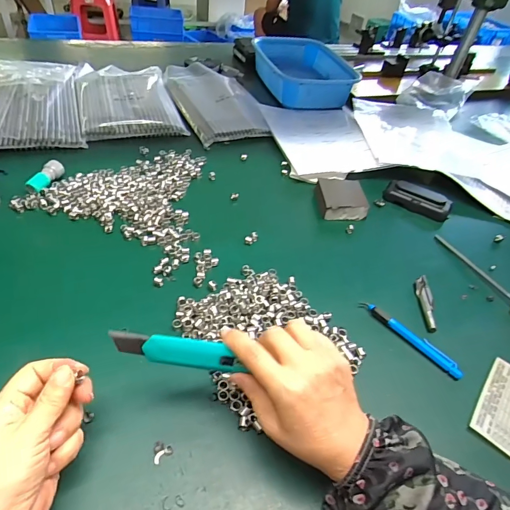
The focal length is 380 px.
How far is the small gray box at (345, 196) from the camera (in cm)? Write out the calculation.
Opposite edges: (315, 200), (367, 200)
True size across the view: about 8.2 cm
Size in the image = 367 - 315 = 52 px
Distance from the camera = focal length * true size / size in the image = 380 * 8.2 / 52 = 59.9 cm
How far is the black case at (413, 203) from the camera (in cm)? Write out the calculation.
Opposite edges: (386, 187), (450, 212)
True size across the view: about 11.3 cm
Size in the image = sqrt((450 - 386)^2 + (212 - 187)^2) = 69 px
Distance from the camera = focal length * true size / size in the image = 380 * 11.3 / 69 = 62.2 cm
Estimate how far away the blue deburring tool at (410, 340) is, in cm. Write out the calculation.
Opposite edges: (365, 303), (461, 378)
True size across the view: about 13.8 cm
Size in the image = sqrt((461 - 365)^2 + (378 - 303)^2) = 122 px
Distance from the camera = focal length * true size / size in the image = 380 * 13.8 / 122 = 43.0 cm
